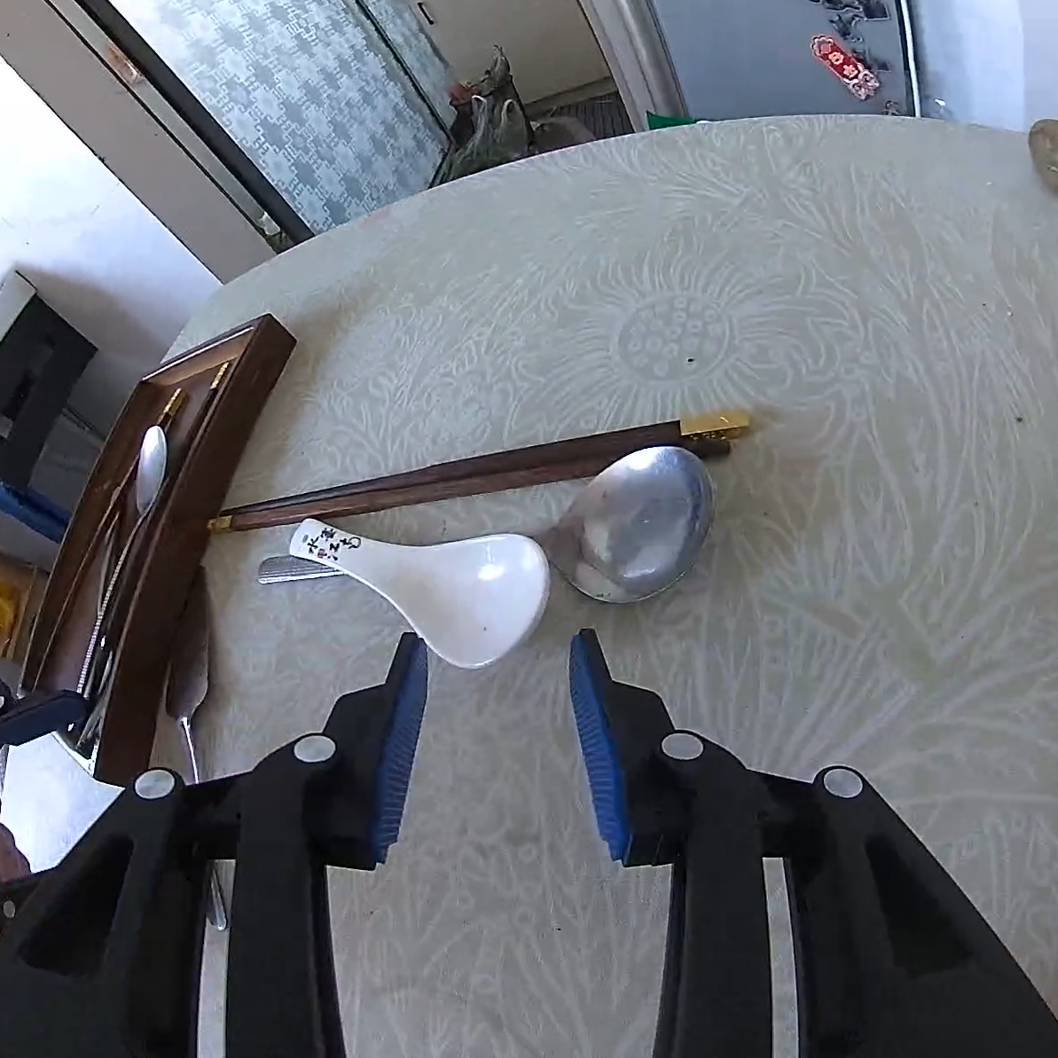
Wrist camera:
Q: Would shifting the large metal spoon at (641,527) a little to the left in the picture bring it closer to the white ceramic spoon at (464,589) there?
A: Yes.
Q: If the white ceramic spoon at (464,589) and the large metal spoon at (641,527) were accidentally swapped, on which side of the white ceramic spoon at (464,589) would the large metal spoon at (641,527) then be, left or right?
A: Left.
